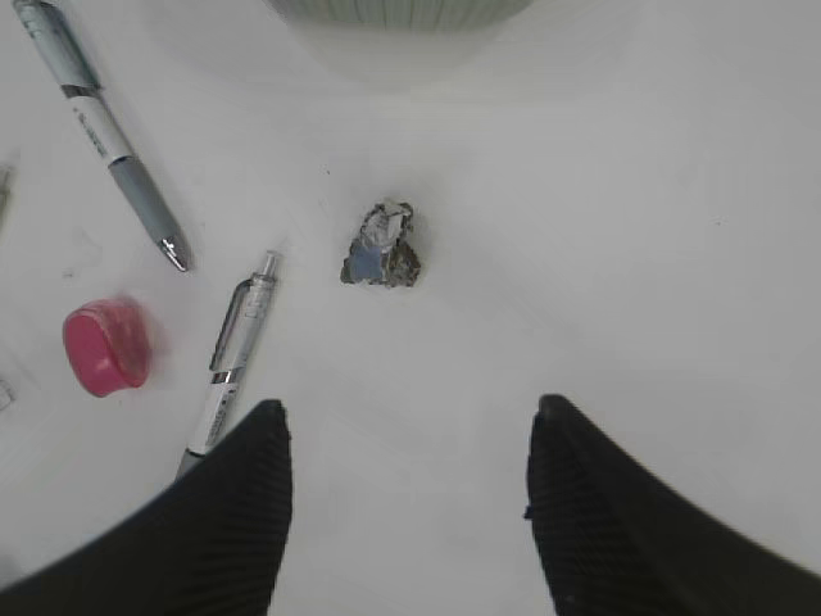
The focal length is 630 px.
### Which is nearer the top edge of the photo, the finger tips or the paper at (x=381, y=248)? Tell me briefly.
The paper at (x=381, y=248) is nearer the top of the photo than the finger tips.

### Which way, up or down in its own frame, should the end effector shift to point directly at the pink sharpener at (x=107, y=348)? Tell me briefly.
It's down in the gripper's frame.

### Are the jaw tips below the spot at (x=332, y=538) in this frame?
No.

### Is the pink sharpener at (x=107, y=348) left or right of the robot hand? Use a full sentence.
The side of the gripper that the pink sharpener at (x=107, y=348) is on is the left.

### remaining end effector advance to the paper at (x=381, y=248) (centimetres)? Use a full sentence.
The fingertips would draw level with the paper at (x=381, y=248) after a forward move of 13.9cm.

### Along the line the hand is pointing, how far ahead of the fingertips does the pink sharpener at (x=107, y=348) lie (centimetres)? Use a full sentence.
The approach depth from the fingertips to the pink sharpener at (x=107, y=348) is about 12.6cm.

